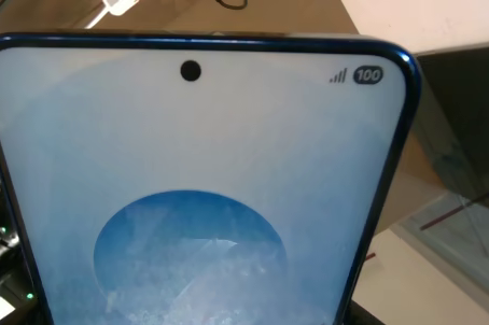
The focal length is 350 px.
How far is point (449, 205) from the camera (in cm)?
238.5
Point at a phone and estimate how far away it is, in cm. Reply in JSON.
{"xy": [197, 150], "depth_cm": 6.4}
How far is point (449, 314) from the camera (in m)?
2.07
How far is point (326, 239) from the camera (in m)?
0.07
